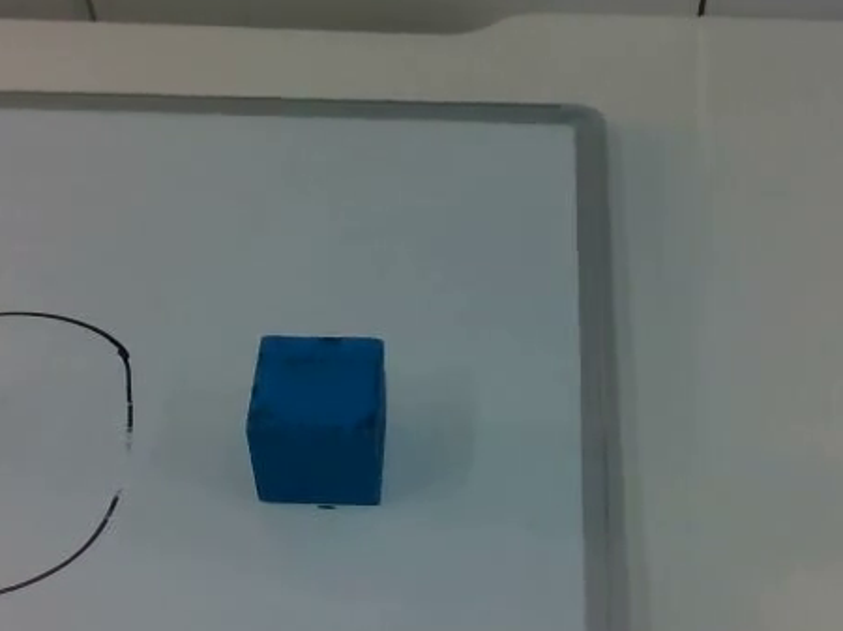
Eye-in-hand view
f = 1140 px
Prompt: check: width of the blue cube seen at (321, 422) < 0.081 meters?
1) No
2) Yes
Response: 2) Yes

